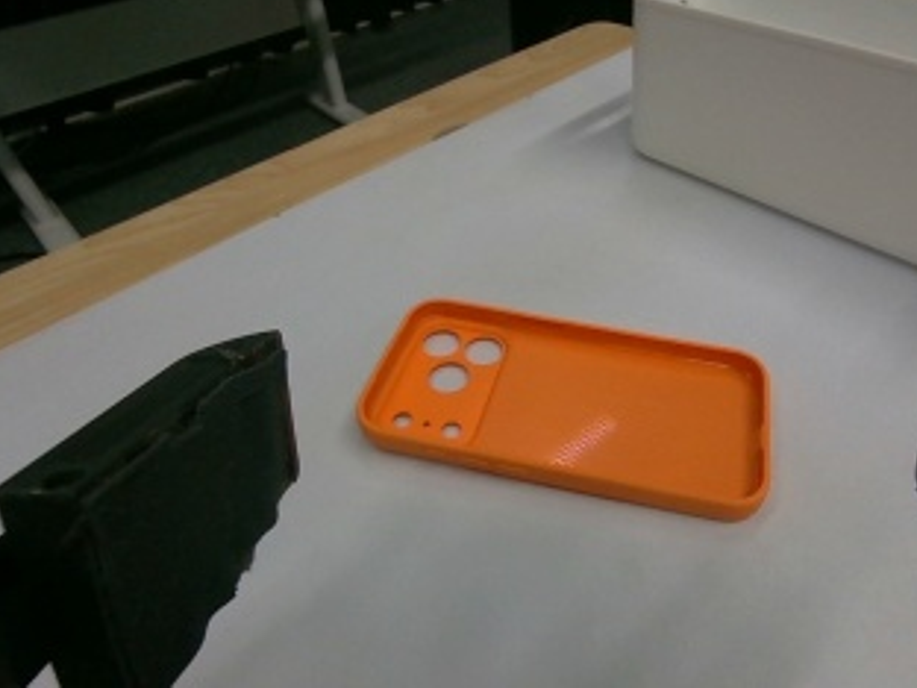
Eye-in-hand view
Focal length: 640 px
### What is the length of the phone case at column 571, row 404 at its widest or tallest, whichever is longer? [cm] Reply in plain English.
About 15.5 centimetres, I think.

